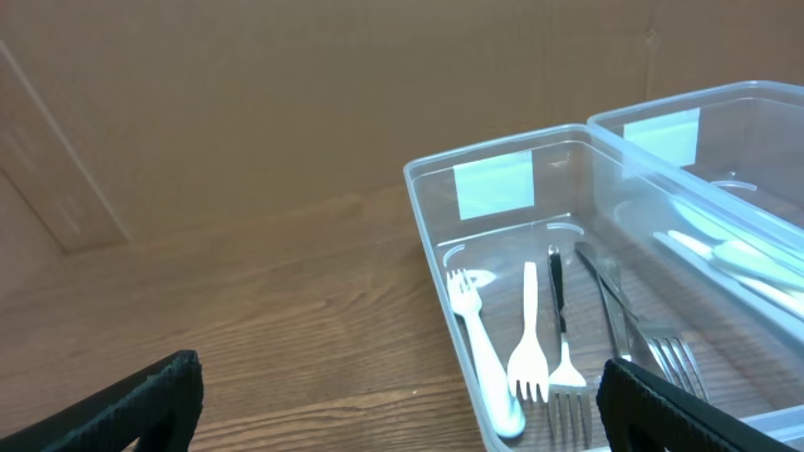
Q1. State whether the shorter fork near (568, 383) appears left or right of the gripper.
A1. right

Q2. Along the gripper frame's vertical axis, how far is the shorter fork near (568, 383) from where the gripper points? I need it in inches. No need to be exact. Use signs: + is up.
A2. -5

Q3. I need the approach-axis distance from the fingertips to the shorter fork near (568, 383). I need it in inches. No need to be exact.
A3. 5

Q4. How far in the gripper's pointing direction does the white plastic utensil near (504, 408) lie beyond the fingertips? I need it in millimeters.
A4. 110

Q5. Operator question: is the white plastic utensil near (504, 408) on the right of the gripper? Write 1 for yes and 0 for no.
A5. 1

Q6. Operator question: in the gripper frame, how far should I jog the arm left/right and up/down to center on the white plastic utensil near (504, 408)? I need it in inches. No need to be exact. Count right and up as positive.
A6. (3, -6)

